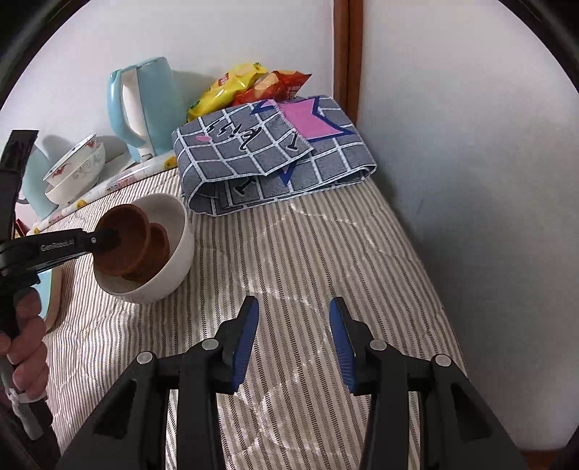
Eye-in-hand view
Along the camera's viewing axis, the white bowl at (177, 253) is 17 cm out.
Pixel (119, 300) is more remote from the camera than the held brown bowl at (119, 239) by 3 cm.
In camera coordinates, pixel (406, 177) has a depth of 38 cm.
Pixel (473, 332) has a depth from the camera of 25 cm.
